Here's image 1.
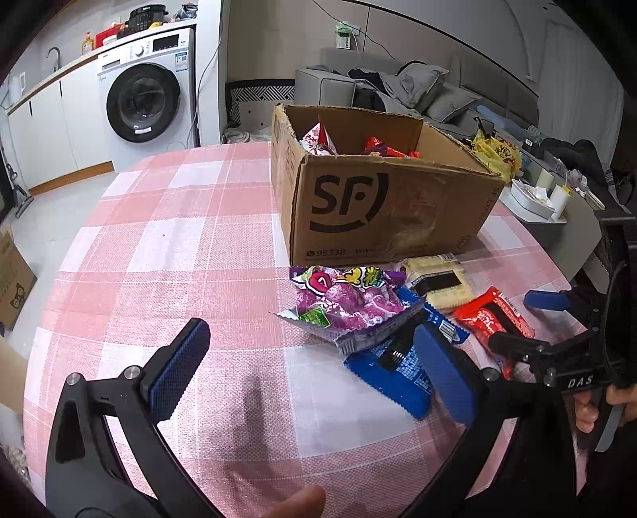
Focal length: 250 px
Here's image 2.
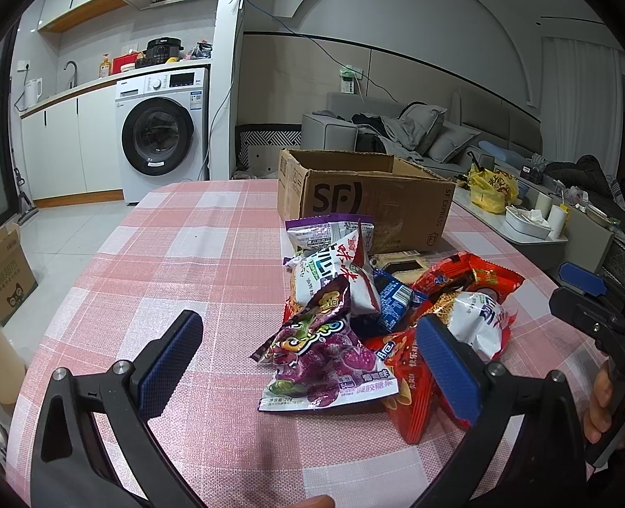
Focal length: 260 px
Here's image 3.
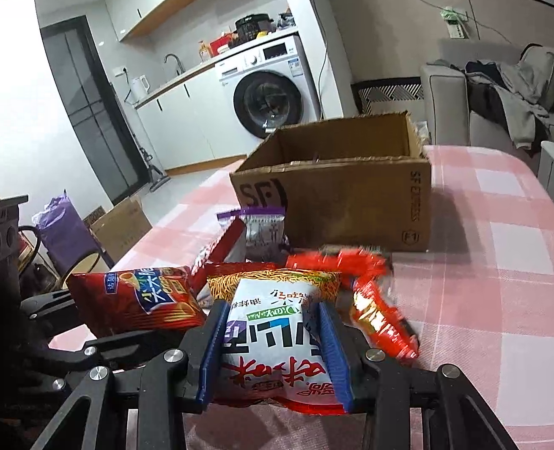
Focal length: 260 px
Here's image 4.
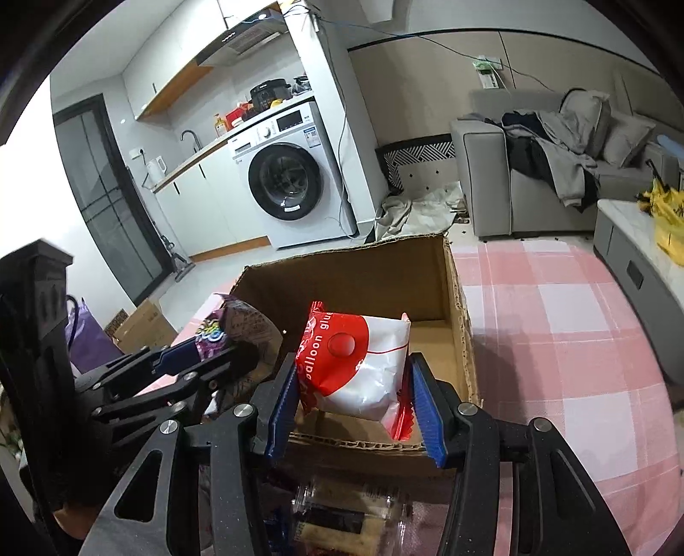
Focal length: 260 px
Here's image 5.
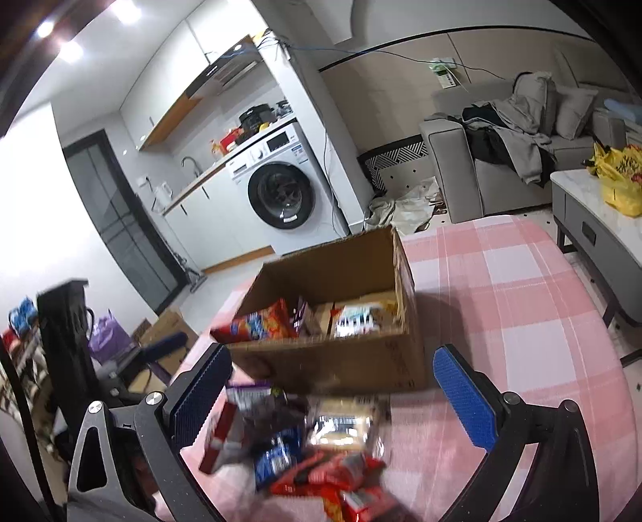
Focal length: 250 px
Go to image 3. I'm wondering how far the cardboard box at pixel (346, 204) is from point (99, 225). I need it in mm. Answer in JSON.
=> {"estimate_mm": 1558}
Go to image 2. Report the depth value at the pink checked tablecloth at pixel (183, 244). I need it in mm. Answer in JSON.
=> {"estimate_mm": 387}
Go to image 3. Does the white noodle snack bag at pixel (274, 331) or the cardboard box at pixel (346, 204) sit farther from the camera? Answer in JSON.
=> {"estimate": "cardboard box"}
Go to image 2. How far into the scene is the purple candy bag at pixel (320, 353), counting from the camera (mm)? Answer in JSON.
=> {"estimate_mm": 165}
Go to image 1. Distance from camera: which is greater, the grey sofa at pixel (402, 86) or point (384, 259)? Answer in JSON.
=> {"estimate": "grey sofa at pixel (402, 86)"}
